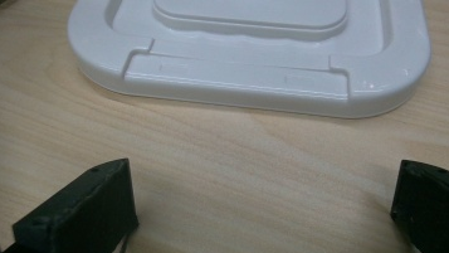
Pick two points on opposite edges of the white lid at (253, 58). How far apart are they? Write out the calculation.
Real size ≈ 15.0 cm
Edges: (78, 58), (429, 58)
Size in the image = 429 − 78 = 351 px
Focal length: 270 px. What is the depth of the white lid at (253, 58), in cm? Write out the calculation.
Distance from the camera = focal length × real size ÷ size in the image = 270 × 15.0 ÷ 351 = 11.5 cm
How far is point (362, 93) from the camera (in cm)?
10.8
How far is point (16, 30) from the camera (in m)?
0.143
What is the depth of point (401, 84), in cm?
11.0
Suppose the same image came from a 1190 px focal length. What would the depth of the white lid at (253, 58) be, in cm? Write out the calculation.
Distance from the camera = focal length × real size ÷ size in the image = 1190 × 15.0 ÷ 351 = 50.9 cm
